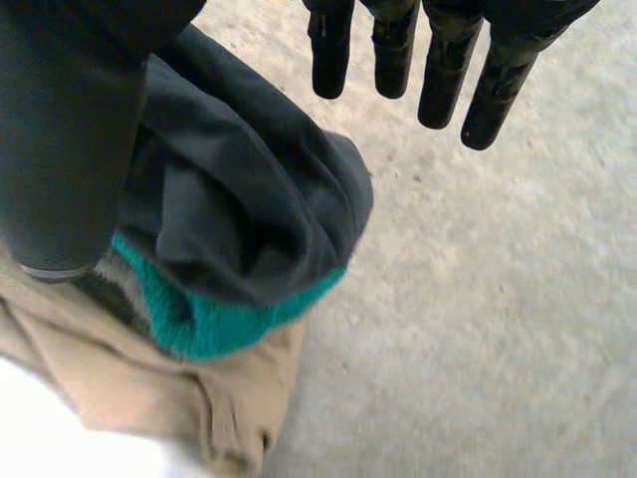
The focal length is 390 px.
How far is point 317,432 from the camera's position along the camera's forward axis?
0.704m

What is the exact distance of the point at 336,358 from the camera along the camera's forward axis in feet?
2.216

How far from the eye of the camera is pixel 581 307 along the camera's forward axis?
0.630 m

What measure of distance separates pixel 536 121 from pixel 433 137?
15.6 cm

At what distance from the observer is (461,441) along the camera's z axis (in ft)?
2.258

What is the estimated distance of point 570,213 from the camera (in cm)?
60.6

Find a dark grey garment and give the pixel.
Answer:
(250, 209)

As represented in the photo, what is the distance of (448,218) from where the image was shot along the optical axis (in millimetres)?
623

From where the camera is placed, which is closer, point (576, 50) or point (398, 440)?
point (576, 50)

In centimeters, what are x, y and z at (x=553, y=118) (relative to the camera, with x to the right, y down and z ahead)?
(36.0, -17.8, 58.6)

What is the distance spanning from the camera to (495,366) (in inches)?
25.90

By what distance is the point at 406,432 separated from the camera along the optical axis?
69.4cm

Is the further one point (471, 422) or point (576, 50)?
point (471, 422)

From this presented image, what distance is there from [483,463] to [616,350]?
0.298 metres

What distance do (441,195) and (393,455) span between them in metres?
0.472

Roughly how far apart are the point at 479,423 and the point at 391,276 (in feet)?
1.015

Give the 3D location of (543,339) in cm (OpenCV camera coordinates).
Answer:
(37.8, 17.1, 64.3)
